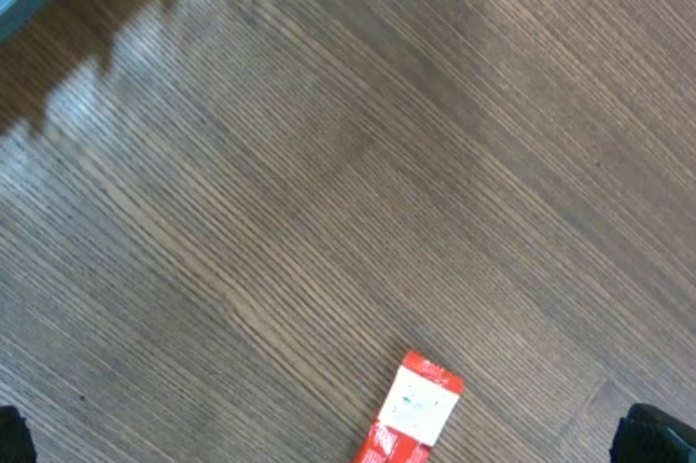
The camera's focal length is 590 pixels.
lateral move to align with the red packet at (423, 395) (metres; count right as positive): 0.04
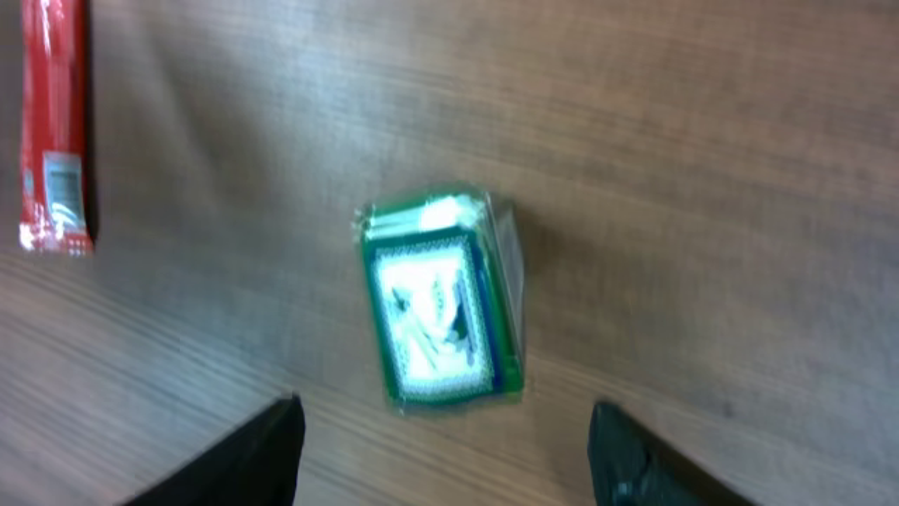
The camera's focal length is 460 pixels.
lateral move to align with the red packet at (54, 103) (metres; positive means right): -0.18
